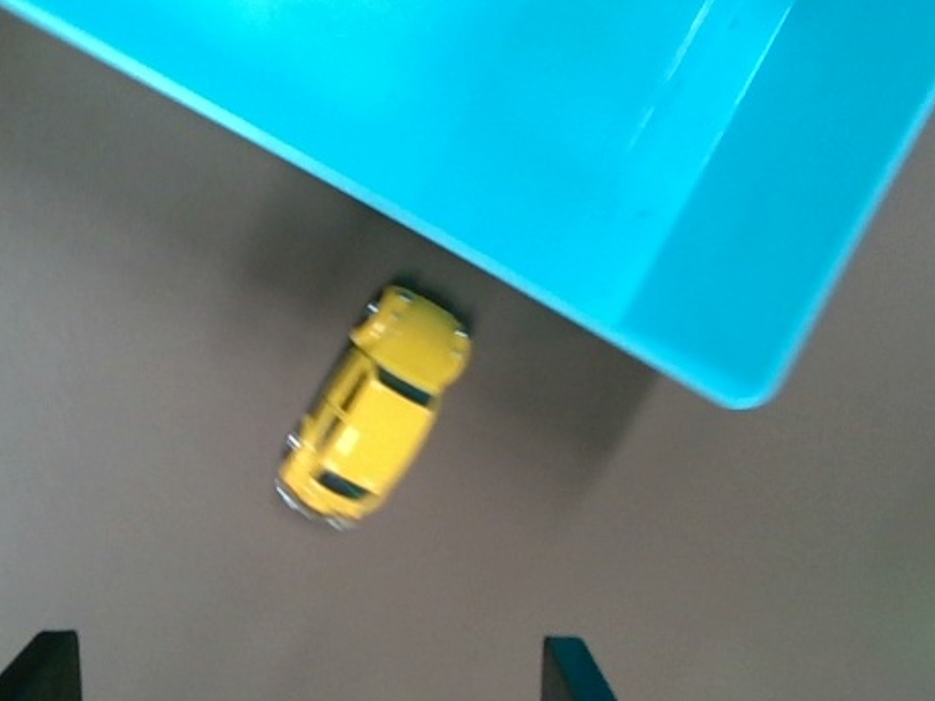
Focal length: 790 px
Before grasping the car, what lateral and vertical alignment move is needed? right by 12mm, then up by 15mm
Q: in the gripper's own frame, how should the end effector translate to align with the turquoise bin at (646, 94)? right by 141mm, then up by 162mm
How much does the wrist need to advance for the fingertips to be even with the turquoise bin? around 217mm
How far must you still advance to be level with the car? around 176mm
